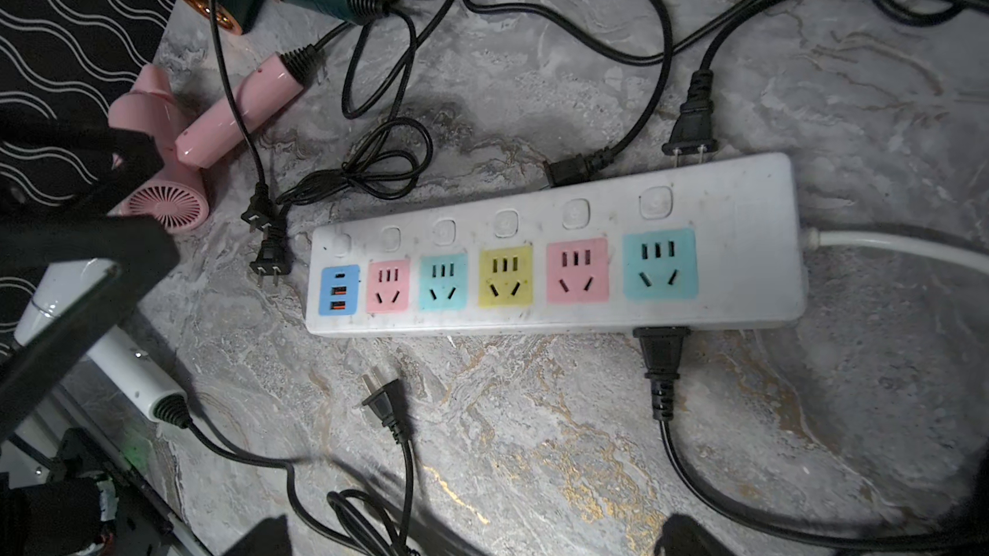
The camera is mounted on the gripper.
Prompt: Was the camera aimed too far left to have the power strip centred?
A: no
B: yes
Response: B

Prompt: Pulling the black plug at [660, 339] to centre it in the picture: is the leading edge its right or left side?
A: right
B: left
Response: B

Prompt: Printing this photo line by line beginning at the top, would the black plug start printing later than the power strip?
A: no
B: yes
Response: B

